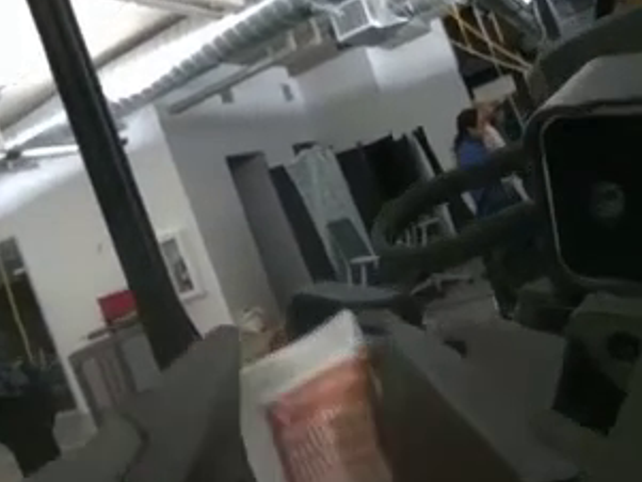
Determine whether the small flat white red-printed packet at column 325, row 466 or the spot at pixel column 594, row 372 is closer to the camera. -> the small flat white red-printed packet at column 325, row 466
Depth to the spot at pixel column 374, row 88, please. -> 5.625 metres
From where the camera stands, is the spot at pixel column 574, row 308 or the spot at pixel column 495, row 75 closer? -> the spot at pixel column 574, row 308
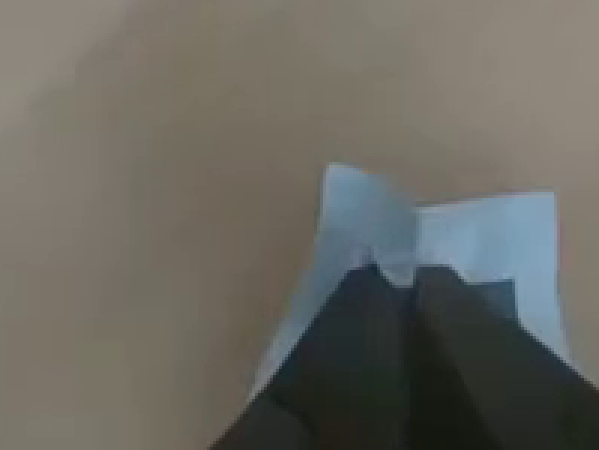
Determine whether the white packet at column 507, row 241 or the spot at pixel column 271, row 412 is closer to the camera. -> the spot at pixel column 271, row 412
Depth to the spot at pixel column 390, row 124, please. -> 0.116 metres
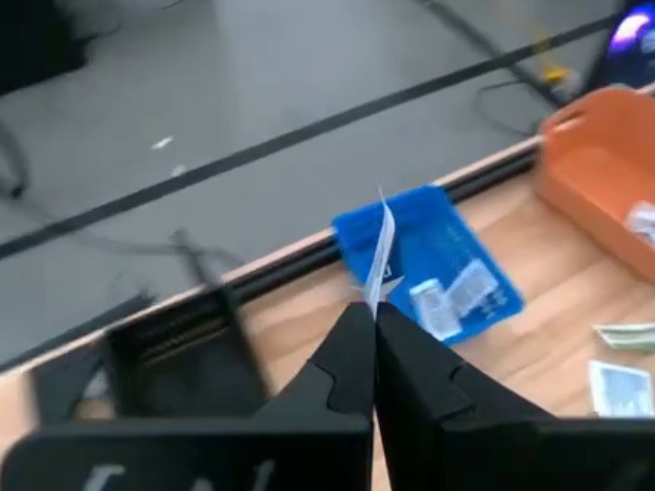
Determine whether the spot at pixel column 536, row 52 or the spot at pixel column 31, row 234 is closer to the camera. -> the spot at pixel column 31, row 234
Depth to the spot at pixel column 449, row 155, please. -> 1.736 metres
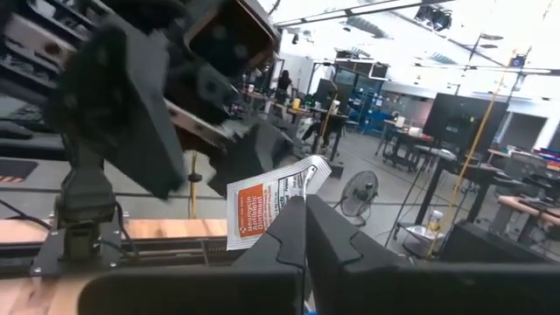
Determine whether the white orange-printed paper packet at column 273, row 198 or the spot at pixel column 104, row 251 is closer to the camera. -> the white orange-printed paper packet at column 273, row 198
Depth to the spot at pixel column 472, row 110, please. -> 2.201 metres
